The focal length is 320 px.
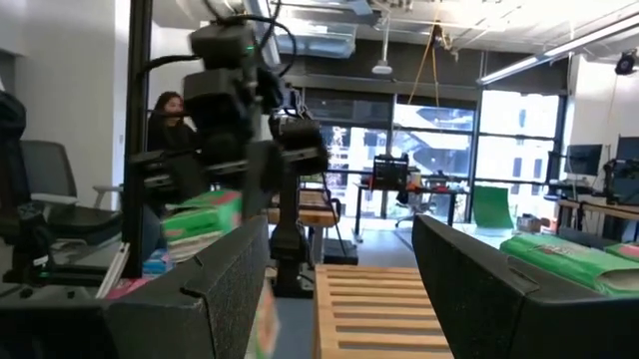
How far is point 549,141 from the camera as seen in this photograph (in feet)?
14.760

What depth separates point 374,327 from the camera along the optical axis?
12.65 inches

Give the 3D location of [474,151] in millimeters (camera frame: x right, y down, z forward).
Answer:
(2198, -358, 4524)

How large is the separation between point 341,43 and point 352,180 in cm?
183.2

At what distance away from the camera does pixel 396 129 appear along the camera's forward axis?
14.872 feet

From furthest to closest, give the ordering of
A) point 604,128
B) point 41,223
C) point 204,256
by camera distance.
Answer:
point 604,128, point 41,223, point 204,256

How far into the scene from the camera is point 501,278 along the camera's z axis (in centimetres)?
6.5

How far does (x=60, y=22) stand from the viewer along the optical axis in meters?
3.109

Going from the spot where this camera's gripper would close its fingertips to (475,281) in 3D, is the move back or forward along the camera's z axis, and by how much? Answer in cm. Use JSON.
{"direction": "back", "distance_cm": 3.6}

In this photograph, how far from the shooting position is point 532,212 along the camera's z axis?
4.538m

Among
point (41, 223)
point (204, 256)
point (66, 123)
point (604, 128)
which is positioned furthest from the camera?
point (604, 128)

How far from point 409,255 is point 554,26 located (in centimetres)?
312.9

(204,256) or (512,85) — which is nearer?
(204,256)

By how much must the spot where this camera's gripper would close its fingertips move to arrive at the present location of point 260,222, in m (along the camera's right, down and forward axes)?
(-0.028, -0.004, -0.009)

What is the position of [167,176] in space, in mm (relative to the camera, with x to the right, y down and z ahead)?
(-144, -1, 310)

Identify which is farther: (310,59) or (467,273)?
(310,59)

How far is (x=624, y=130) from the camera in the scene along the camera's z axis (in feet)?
12.288

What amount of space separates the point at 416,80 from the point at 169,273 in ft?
15.835

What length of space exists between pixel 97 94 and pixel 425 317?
373.1cm

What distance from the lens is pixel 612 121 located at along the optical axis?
385.3 cm

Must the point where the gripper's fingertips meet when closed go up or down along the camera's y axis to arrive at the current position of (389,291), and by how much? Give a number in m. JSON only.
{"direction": "down", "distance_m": 0.128}

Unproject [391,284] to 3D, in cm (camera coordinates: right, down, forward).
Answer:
(10.0, 14.5, 43.4)

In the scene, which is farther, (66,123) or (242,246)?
(66,123)

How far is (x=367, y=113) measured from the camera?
4.524m

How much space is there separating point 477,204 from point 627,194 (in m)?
1.537

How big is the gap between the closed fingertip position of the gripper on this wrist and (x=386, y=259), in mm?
3593

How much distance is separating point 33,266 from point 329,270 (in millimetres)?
726
